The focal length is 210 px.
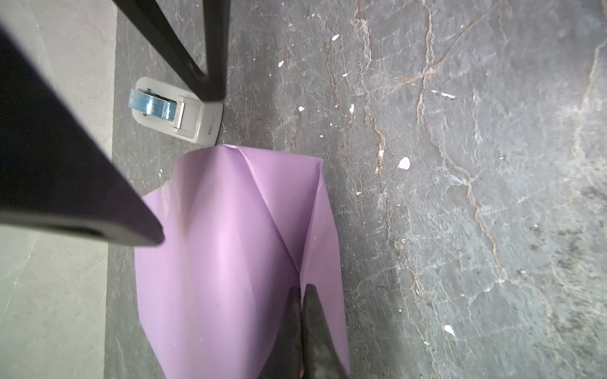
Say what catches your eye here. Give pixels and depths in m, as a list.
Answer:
- grey-white plastic tape dispenser [197, 121]: 0.231 m

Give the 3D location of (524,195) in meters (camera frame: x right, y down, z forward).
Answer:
(0.118, 0.008, 0.113)

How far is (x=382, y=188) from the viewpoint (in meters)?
0.15

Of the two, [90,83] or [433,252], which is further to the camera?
[90,83]

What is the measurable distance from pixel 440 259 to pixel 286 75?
184mm

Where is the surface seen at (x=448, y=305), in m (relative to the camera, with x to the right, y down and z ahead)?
(0.088, 0.072, 0.129)

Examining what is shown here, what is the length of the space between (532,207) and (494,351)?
3.05 inches

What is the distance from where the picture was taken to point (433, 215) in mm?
134

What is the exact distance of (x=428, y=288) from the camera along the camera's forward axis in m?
0.14

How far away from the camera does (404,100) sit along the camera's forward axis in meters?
0.14

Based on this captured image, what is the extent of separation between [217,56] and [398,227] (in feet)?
0.48

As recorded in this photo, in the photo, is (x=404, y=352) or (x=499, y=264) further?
(x=404, y=352)

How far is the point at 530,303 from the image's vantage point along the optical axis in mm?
111

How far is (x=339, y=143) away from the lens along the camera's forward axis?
17.0 centimetres

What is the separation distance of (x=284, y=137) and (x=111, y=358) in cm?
54.9

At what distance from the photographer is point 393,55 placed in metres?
0.15

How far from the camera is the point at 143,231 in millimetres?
67

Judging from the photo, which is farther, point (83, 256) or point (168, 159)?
point (83, 256)
